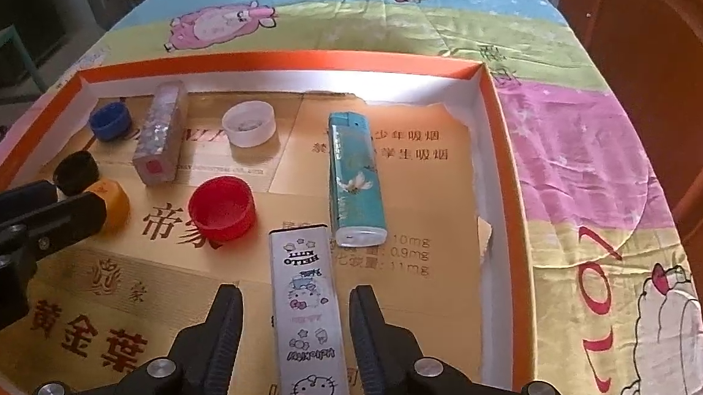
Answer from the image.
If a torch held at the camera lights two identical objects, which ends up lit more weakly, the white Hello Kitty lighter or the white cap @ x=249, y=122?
the white cap
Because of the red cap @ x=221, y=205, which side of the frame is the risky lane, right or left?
left
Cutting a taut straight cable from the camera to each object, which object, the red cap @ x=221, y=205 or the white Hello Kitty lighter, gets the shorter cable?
the white Hello Kitty lighter
